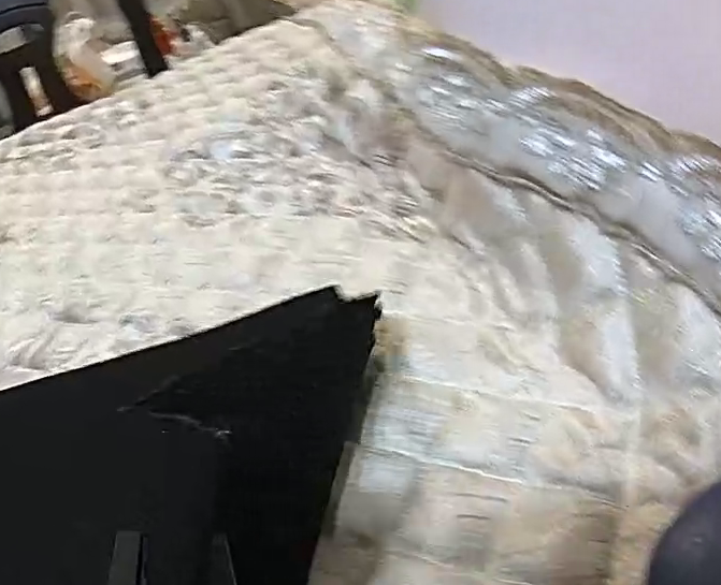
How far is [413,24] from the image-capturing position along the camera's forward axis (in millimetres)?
242

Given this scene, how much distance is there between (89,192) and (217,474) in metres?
0.29

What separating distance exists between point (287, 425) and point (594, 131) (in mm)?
117

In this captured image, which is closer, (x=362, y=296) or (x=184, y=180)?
(x=362, y=296)

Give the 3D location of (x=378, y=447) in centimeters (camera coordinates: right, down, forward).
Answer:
(0.6, 4.3, 18.4)

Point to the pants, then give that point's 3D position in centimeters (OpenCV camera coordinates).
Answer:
(9, 485), at (-10.8, 6.0, 17.9)

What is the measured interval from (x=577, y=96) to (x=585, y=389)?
0.269 feet

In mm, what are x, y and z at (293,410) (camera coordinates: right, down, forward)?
(-17, 30, 168)

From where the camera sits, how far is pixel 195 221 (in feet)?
1.03

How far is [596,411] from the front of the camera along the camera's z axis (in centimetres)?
17.8

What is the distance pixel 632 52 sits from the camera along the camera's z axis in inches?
7.34

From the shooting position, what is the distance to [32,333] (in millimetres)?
264

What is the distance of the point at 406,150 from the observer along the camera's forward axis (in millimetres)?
277

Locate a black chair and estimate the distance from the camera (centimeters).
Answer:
[9,34], 82.8 centimeters

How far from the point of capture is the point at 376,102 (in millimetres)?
309

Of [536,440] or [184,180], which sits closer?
[536,440]

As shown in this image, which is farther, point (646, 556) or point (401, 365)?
point (401, 365)

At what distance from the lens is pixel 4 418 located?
0.680ft

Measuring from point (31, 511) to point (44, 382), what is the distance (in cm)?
6.5
